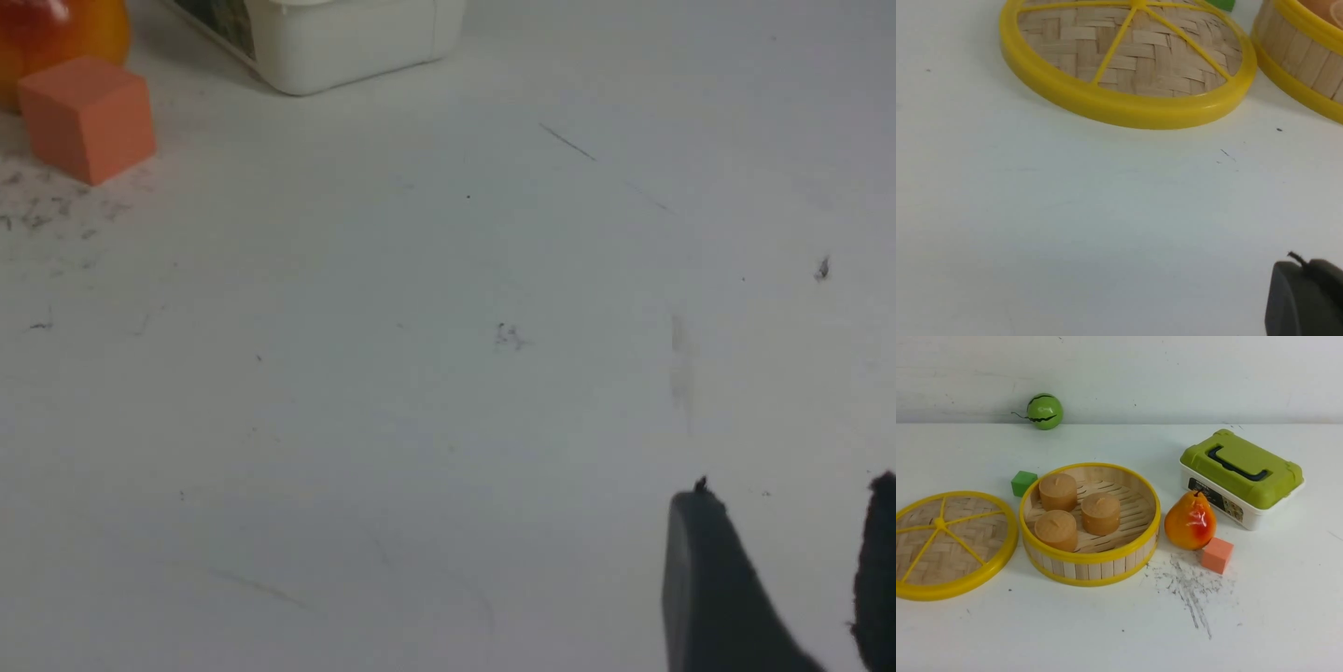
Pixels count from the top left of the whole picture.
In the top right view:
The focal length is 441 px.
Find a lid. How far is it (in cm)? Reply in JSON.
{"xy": [1126, 105], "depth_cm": 31.0}
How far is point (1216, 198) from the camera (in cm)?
28.3
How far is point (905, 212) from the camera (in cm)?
23.6
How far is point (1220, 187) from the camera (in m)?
0.290
